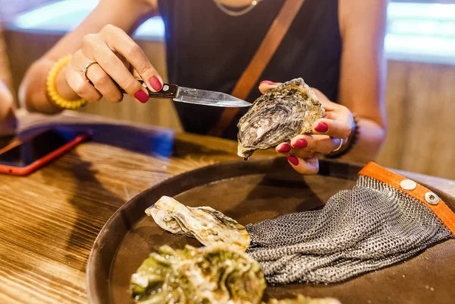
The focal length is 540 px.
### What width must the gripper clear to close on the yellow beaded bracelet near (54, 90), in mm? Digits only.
61

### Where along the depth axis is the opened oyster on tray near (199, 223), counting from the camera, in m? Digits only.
0.478

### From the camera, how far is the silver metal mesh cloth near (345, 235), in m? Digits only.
0.468

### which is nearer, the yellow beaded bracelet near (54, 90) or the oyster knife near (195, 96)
oyster knife

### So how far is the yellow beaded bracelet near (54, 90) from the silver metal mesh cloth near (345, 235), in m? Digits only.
0.432

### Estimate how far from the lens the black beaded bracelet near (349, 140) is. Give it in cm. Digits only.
64.2

